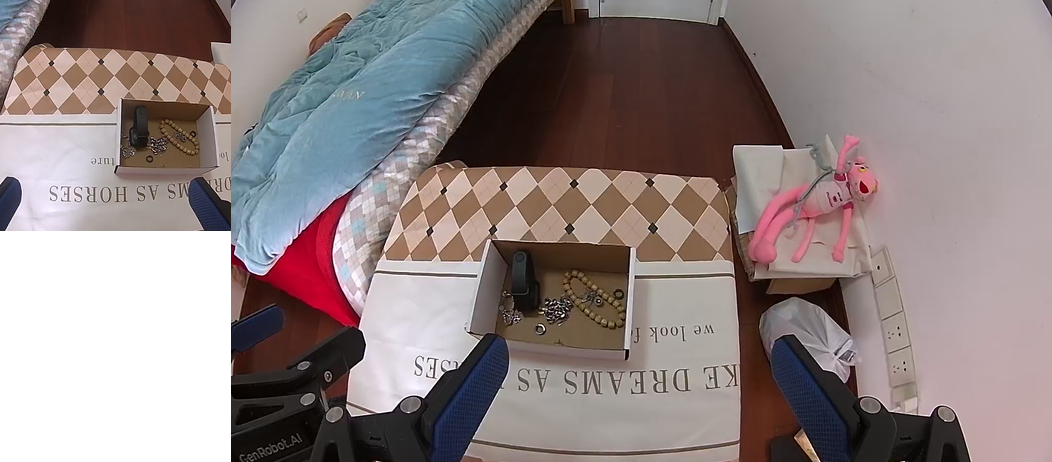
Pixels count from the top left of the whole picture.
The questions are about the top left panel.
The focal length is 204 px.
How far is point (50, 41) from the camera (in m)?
1.119
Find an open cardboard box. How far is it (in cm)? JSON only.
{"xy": [166, 138], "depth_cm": 39.5}
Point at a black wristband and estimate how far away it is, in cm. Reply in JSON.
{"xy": [139, 132], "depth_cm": 35.5}
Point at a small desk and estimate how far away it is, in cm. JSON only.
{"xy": [69, 153], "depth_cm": 38.8}
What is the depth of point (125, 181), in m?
0.366
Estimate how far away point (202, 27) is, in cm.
121.2
